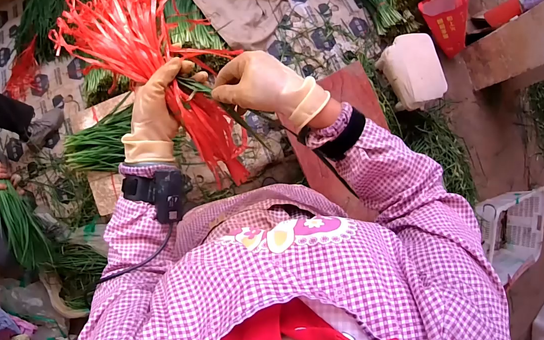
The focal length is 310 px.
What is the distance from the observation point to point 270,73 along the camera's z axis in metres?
0.35

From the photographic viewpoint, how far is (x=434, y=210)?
0.32 metres

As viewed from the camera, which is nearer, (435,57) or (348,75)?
(348,75)

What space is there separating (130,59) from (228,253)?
0.29 meters

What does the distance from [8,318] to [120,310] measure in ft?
5.05

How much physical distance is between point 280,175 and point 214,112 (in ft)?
3.34

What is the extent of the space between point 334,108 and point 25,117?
4.166ft

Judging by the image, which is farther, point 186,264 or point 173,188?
point 173,188

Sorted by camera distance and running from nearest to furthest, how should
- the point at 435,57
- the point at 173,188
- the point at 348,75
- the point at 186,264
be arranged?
the point at 186,264 → the point at 173,188 → the point at 348,75 → the point at 435,57

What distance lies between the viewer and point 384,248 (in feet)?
0.96

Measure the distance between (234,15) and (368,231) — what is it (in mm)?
1237

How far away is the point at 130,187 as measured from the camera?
0.38 meters

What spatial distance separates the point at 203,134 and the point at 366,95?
2.780 feet

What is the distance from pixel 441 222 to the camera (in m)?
0.30

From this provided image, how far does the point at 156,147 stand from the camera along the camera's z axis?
0.39 metres

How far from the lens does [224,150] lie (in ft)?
1.43

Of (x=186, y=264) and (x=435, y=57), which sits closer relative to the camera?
(x=186, y=264)

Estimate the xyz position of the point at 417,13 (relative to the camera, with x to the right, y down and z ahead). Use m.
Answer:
(0.861, -0.789, 1.399)

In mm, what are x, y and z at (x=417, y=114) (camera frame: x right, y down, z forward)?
(782, -256, 1478)

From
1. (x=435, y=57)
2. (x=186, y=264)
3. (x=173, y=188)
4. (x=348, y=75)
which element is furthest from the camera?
(x=435, y=57)

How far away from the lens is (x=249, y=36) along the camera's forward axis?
4.144 feet

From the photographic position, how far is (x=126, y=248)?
359 millimetres

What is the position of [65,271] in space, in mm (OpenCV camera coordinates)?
(-898, 501, 1120)
